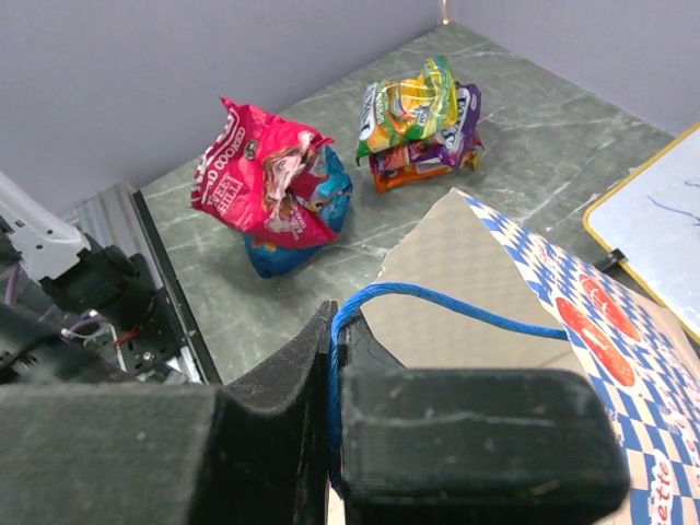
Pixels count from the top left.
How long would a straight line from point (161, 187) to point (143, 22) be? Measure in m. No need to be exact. The distance is about 0.26 m.
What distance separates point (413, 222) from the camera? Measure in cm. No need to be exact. Roughly 60 cm from the viewpoint.
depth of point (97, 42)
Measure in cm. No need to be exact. 61 cm.
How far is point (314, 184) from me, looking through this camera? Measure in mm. Its depth is about 588 mm.
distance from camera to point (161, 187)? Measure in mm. I'd estimate 757 mm.
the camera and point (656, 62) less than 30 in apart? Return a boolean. true
